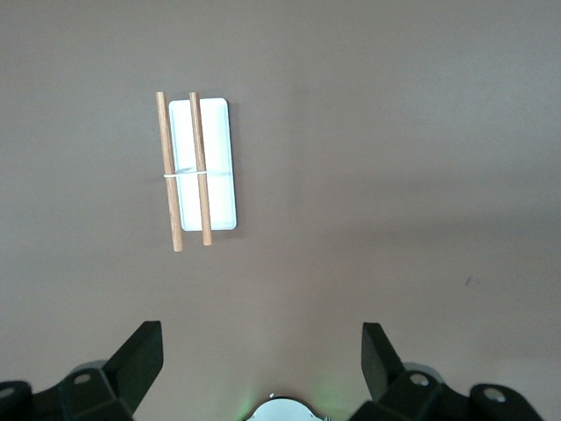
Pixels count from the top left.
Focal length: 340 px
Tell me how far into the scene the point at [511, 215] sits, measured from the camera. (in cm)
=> 63.1 centimetres
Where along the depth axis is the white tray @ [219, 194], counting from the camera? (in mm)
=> 638 millimetres
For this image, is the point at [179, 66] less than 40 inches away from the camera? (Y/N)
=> Y
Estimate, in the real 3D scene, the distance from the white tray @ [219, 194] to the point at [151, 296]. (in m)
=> 0.261 metres
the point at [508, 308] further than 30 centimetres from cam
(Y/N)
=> Y
